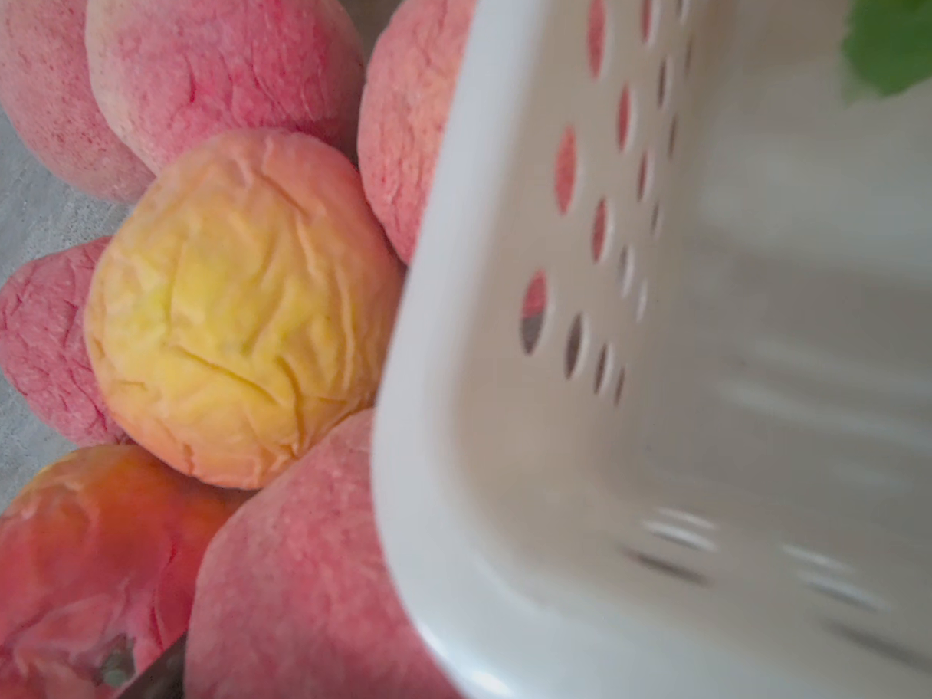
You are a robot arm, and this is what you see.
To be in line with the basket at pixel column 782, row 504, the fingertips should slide 7 centimeters right.
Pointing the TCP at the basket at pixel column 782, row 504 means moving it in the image up.
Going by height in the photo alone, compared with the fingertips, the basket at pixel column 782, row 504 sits higher.
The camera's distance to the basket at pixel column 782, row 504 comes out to 10 centimeters.
